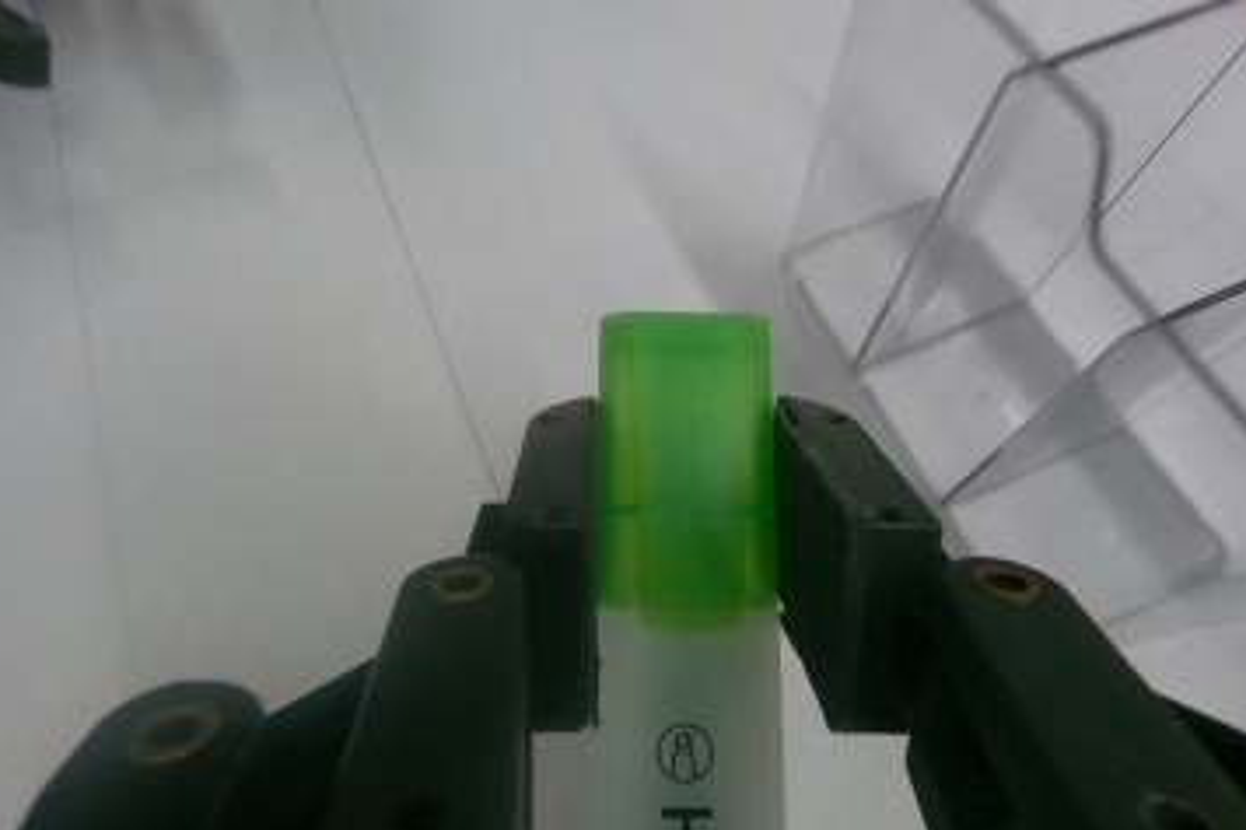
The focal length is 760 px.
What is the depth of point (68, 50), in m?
0.261
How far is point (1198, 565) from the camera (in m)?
0.181
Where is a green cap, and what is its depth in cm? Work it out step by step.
Position in the image: (684, 362)
Edge pixels: (687, 316), (687, 625)
Size in pixels = 625 - 316 = 309 px
Actual size ≈ 3.6 cm
Depth = focal length * actual size / size in pixels = 760 * 3.6 / 309 = 8.9 cm
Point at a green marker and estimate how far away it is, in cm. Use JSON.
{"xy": [687, 625], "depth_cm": 8.0}
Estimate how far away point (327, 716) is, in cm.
6.4
